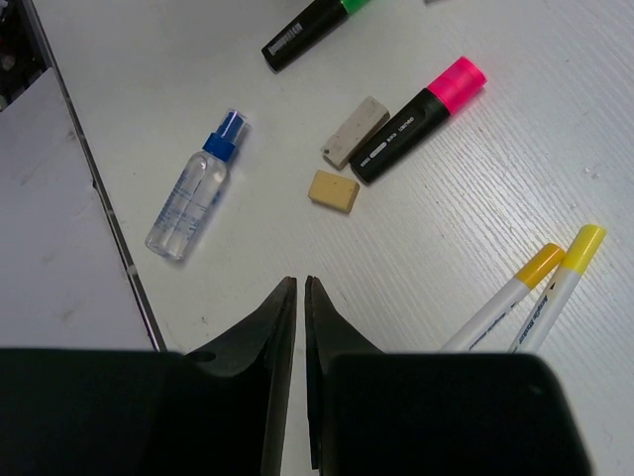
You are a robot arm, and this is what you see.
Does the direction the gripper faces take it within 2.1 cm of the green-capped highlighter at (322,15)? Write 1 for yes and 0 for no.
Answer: 1
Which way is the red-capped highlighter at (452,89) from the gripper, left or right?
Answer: Right
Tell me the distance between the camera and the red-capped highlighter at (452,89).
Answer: 26 cm
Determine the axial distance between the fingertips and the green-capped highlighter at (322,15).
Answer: 25 cm
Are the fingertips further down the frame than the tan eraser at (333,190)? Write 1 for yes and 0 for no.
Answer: 1
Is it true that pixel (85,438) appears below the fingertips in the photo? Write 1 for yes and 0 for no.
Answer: 1
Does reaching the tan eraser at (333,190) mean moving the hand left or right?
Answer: Right
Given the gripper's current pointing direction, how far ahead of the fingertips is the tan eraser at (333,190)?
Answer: 13 cm
